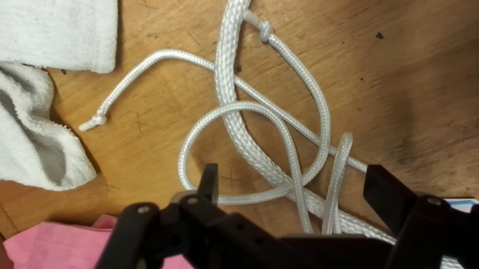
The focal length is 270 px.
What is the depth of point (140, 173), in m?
0.231
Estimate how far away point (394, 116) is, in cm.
18.4
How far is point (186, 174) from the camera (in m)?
0.223
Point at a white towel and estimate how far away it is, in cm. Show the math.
Position in the image: (43, 161)
Edges: (47, 75), (47, 189)
Apparent span = 189 - 75 = 114 px
Physical span ≈ 9.1 cm
Distance from the camera = focal length * physical span / apparent span = 270 * 9.1 / 114 = 21.6 cm
